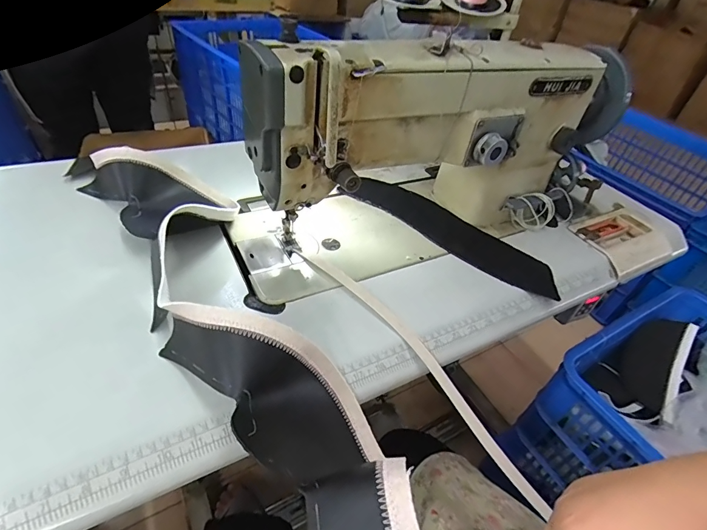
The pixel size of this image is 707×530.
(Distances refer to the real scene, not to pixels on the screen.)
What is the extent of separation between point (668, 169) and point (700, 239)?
0.93 metres

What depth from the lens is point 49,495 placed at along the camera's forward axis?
10.95 inches

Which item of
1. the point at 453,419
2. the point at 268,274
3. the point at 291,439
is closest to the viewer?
the point at 291,439

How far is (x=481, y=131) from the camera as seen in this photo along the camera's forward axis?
0.44 meters

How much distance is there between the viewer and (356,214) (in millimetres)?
559

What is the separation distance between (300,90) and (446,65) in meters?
0.15

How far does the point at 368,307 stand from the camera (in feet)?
1.40

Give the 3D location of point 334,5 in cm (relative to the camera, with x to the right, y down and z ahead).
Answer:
(-11.2, -148.1, 221.2)

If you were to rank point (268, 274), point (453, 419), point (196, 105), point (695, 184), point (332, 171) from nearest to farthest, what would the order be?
point (332, 171)
point (268, 274)
point (453, 419)
point (196, 105)
point (695, 184)

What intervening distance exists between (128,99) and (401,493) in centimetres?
146.4

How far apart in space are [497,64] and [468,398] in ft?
3.12

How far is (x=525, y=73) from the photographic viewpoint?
16.79 inches

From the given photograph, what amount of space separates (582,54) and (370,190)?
1.067 ft

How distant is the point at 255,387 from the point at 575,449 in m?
0.55

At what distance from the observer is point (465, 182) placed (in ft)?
1.78

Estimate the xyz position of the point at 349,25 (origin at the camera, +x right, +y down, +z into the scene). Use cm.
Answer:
(-2.2, -140.5, 226.9)

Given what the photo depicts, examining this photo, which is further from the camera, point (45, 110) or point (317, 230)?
point (45, 110)

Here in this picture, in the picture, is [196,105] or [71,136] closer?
[71,136]

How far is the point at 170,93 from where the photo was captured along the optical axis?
184.6 centimetres

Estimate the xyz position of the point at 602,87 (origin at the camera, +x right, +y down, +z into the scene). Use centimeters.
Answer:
(33.6, -24.1, 52.3)

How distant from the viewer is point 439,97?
38.9cm

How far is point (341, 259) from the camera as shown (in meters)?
0.49

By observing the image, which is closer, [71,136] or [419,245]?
[419,245]
